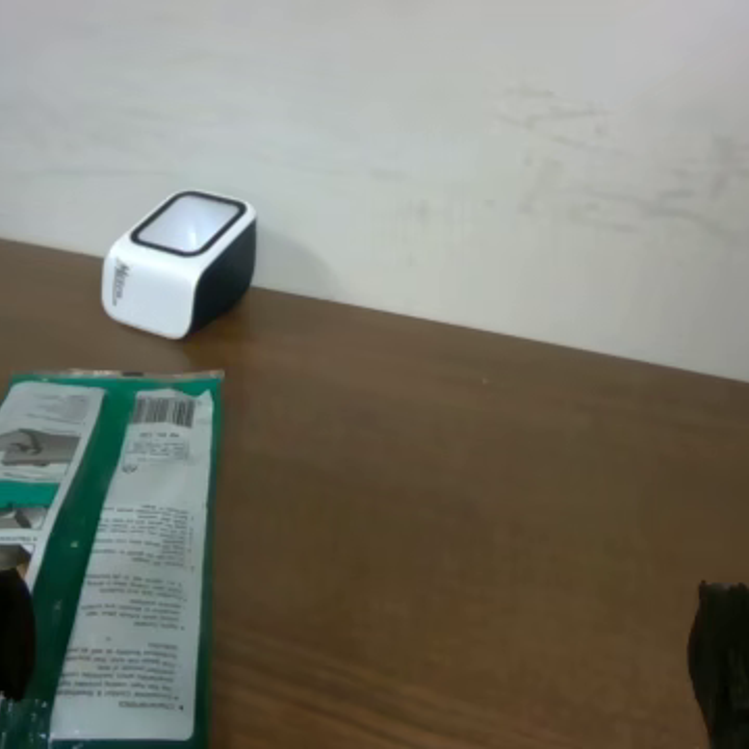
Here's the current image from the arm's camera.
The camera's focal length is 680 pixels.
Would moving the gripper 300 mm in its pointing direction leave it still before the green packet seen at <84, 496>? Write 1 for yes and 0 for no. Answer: 0
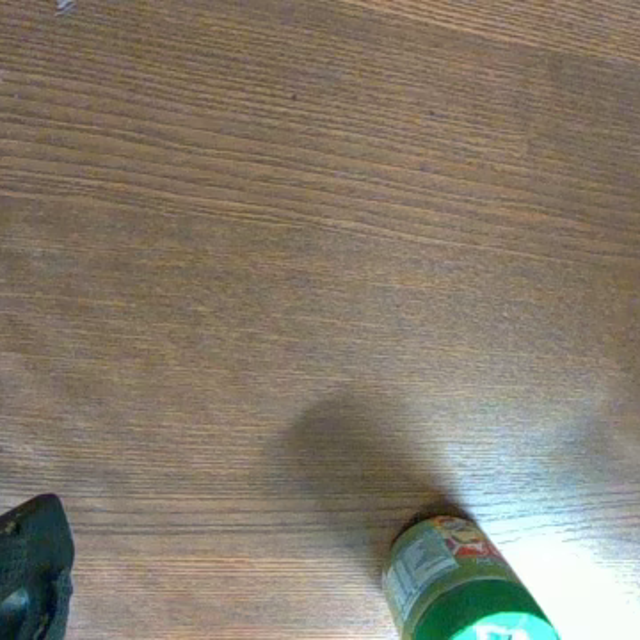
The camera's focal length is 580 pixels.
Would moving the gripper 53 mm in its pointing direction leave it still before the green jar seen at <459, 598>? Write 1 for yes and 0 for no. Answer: 1
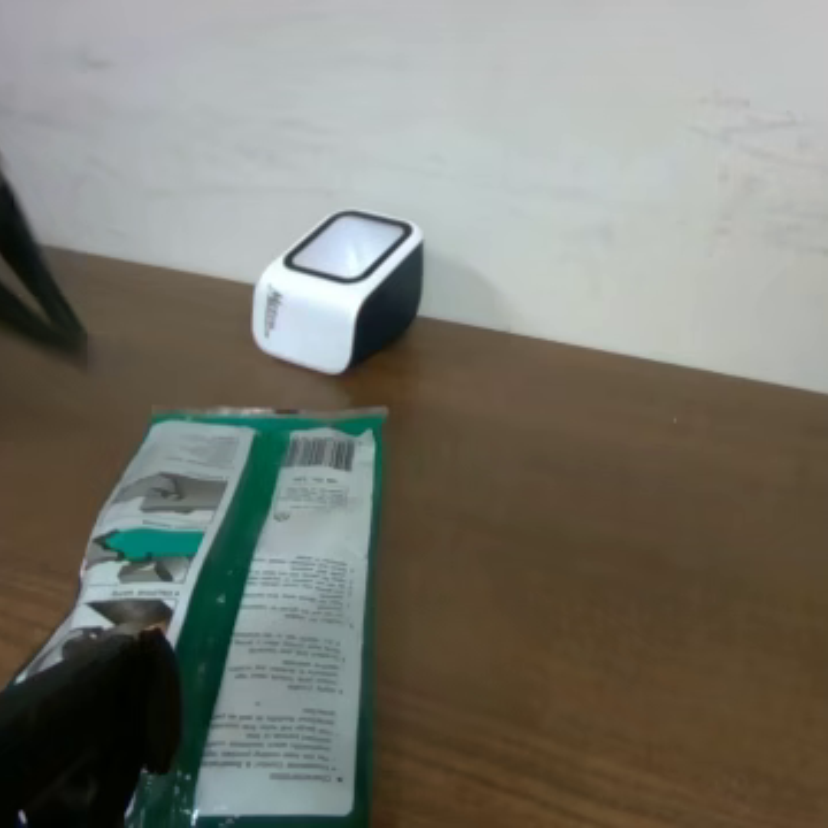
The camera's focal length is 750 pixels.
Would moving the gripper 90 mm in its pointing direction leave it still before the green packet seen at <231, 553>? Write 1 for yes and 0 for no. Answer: 1
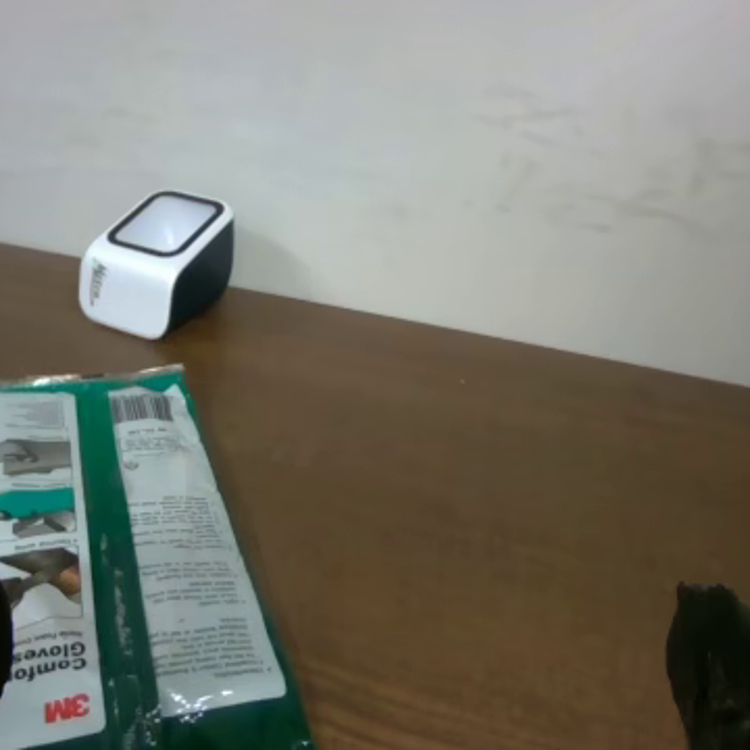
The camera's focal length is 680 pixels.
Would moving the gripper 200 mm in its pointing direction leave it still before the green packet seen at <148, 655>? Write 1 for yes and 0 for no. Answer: 0
